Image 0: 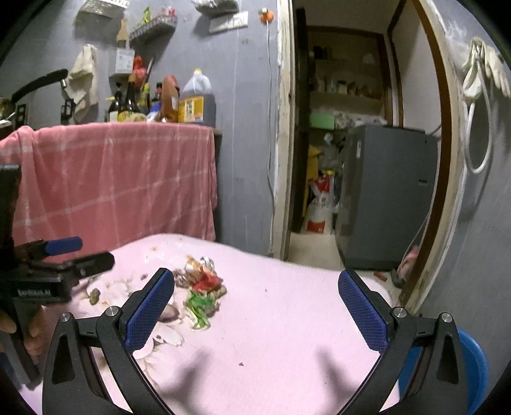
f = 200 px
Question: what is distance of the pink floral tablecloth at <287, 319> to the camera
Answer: roughly 0.197 m

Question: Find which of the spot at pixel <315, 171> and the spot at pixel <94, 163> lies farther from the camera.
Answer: the spot at pixel <315, 171>

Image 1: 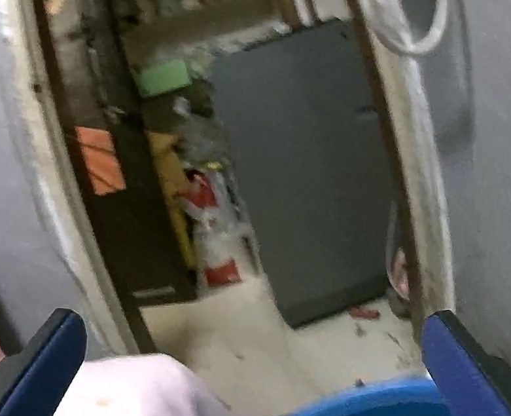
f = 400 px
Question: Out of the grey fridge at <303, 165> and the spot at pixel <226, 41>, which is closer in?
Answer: the grey fridge at <303, 165>

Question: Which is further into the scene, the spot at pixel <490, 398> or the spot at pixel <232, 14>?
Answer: the spot at pixel <232, 14>

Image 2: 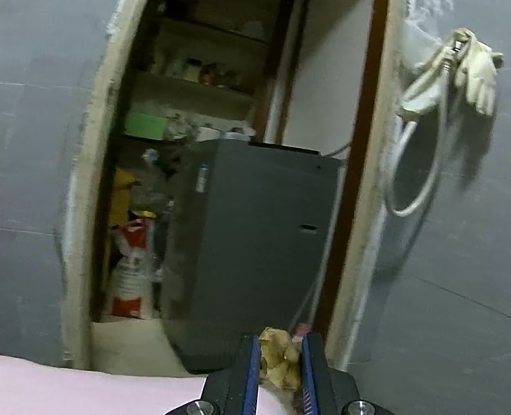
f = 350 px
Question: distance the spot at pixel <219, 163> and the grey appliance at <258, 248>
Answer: roughly 0.322 m

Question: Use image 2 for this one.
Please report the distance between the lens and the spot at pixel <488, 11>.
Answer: roughly 0.683 m

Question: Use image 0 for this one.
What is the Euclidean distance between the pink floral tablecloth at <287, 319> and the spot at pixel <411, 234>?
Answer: roughly 1.102 m

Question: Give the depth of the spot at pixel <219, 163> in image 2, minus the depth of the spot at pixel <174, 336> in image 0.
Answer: 0.937 m

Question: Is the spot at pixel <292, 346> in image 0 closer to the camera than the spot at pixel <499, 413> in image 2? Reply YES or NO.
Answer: YES

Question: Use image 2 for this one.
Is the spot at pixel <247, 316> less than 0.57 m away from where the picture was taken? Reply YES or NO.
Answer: NO

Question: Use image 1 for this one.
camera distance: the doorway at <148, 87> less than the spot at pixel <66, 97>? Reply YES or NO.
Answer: NO

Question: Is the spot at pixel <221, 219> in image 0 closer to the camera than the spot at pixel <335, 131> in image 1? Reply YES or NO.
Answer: YES

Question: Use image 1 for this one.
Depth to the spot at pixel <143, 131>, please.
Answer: roughly 1.546 m

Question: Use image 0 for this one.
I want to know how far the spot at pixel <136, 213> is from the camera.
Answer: roughly 0.381 m

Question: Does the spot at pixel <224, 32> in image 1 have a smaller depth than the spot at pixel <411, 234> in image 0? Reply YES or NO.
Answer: NO

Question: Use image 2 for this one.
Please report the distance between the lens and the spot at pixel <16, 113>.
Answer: roughly 0.558 m

